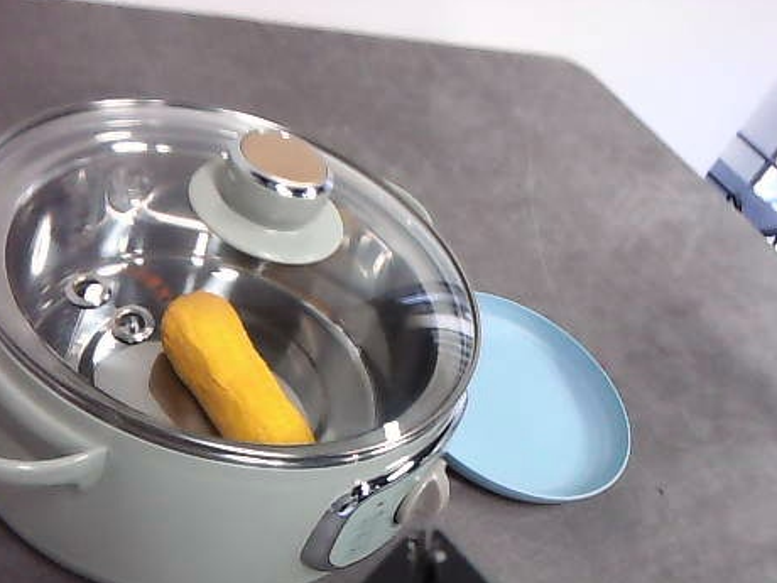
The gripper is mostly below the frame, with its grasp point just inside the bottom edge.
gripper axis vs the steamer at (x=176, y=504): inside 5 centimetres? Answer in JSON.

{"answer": false}

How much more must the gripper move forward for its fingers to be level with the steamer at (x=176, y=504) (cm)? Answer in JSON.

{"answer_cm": 15.9}

